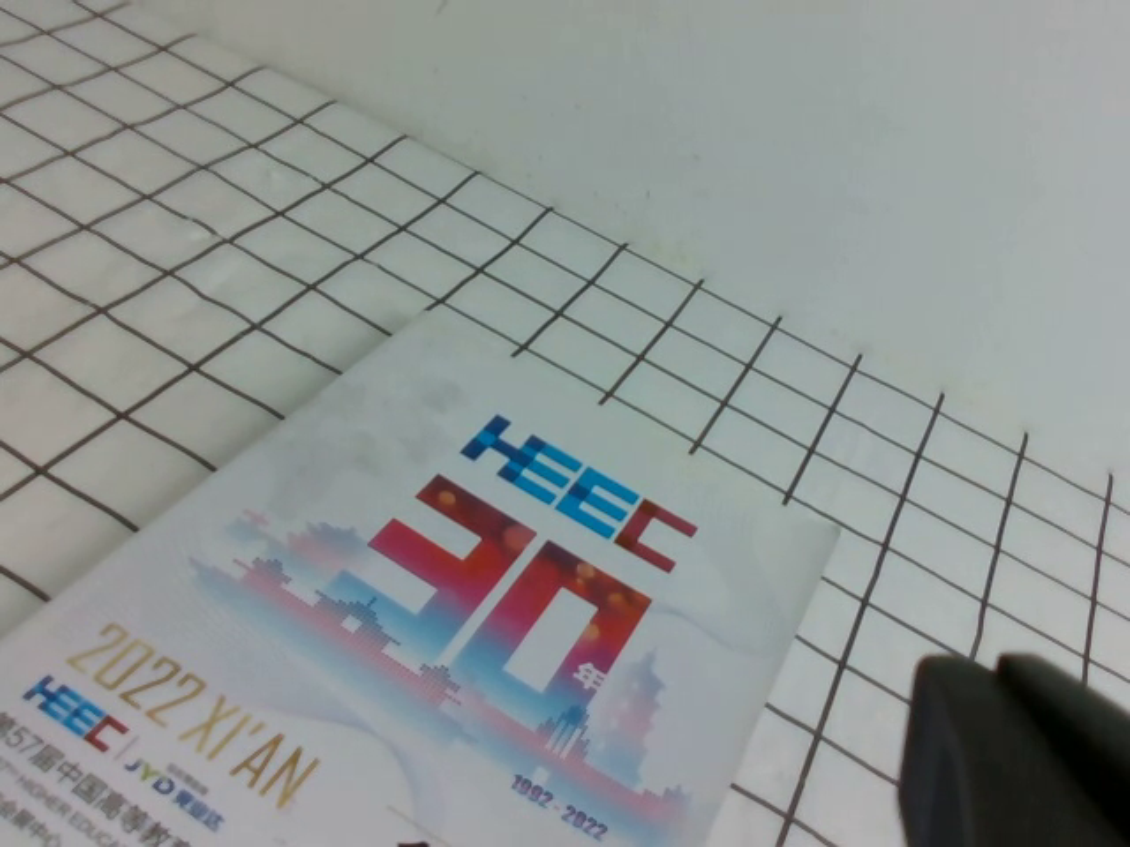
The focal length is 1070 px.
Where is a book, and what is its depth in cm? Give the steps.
Position in the image: (465, 613)
Edge pixels: (82, 579), (816, 579)
Span in the image = 816 − 82 = 734 px
Actual span ≈ 28.1 cm
Depth = focal length × actual span / span in the image = 1070 × 28.1 / 734 = 41.0 cm
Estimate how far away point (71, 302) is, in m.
0.461
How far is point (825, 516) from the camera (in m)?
0.496
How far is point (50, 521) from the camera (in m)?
0.380
